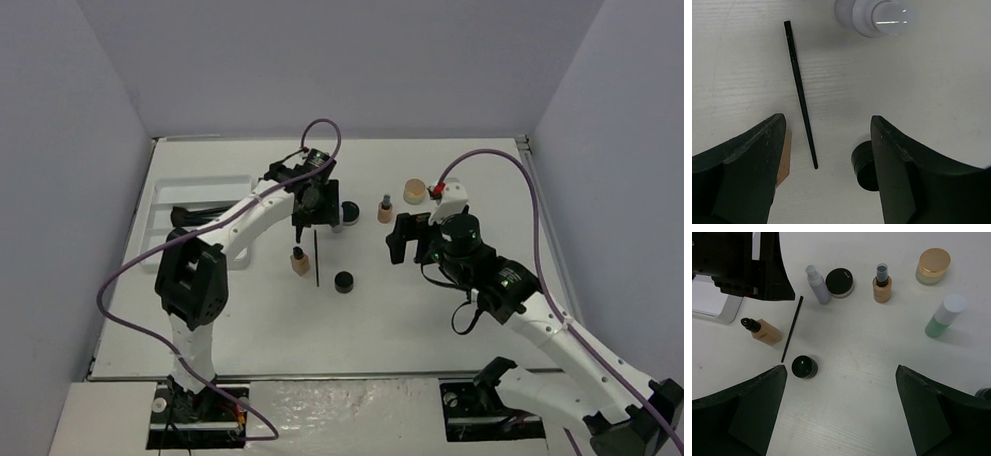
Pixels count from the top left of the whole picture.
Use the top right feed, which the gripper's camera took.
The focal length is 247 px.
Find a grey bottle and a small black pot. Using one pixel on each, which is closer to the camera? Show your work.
Grey bottle: at (877, 12), depth ~ 12.4 cm
Small black pot: at (862, 165), depth ~ 24.8 cm
Compare the depths: 12.4 < 24.8
Answer: grey bottle
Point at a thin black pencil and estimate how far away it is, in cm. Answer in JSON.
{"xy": [800, 93], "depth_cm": 23.8}
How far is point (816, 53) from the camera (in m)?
0.23
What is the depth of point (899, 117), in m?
0.27
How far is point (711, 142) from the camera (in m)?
0.25
